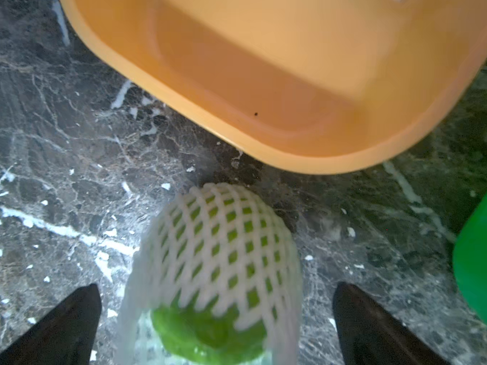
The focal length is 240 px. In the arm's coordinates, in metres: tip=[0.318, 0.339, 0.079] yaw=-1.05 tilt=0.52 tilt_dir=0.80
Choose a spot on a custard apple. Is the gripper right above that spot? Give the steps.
Custard apple: at (217, 268)
Where the gripper would land: (214, 299)
Gap right in the picture ≈ 0.001 m
Gap up in the picture ≈ 0.012 m
Picture right, in the arm's axes = (cos(yaw), sin(yaw)) = (cos(-1.05), sin(-1.05)) = (0.498, -0.867)
Picture up, in the arm's axes = (-sin(yaw), cos(yaw)) = (0.867, 0.498)
Move = gap right × picture right + gap up × picture up = 0.001 × (0.498, -0.867) + 0.012 × (0.867, 0.498) = (0.011, 0.005) m
Target = tip + move = (0.318, 0.339) + (0.011, 0.005) = (0.329, 0.344) m
Length of the move = √(0.011² + 0.005²) = 0.012 m
Lined up (within 0.02 m)? 0.012 < 0.02, so yes
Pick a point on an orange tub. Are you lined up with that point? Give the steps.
Orange tub: at (312, 164)
Where the gripper would land: (214, 299)
Gap right in the picture ≈ 0.034 m
Gap up in the picture ≈ 0.050 m
Picture right, in the arm's axes = (cos(yaw), sin(yaw)) = (cos(-1.05), sin(-1.05)) = (0.498, -0.867)
Picture up, in the arm's axes = (-sin(yaw), cos(yaw)) = (0.867, 0.498)
Move = gap right × picture right + gap up × picture up = 0.034 × (0.498, -0.867) + 0.050 × (0.867, 0.498) = (0.060, -0.005) m
Target = tip + move = (0.318, 0.339) + (0.060, -0.005) = (0.378, 0.334) m
Length of the move = √(0.060² + (-0.005)²) = 0.060 m
Lined up (within 0.02 m)? 0.060 ≥ 0.02, so no
